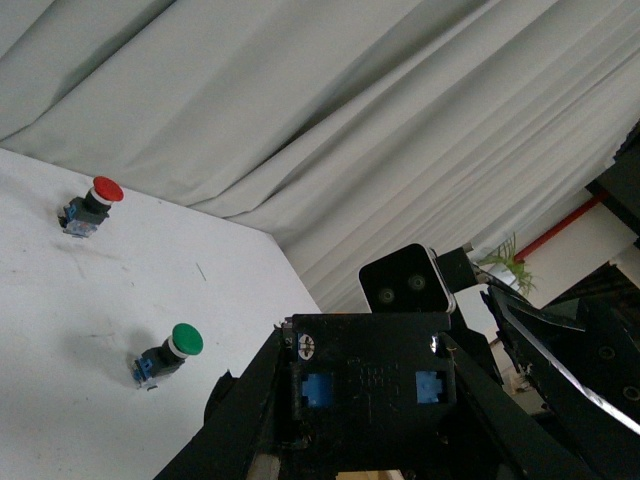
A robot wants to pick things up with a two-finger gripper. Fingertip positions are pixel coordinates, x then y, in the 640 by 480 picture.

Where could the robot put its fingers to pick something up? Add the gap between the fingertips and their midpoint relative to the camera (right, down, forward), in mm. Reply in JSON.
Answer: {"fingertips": [[159, 330], [179, 377]], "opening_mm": 57, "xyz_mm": [-161, 114, 422]}

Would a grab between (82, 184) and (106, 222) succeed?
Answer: Yes

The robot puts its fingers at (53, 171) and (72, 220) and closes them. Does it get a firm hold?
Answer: No

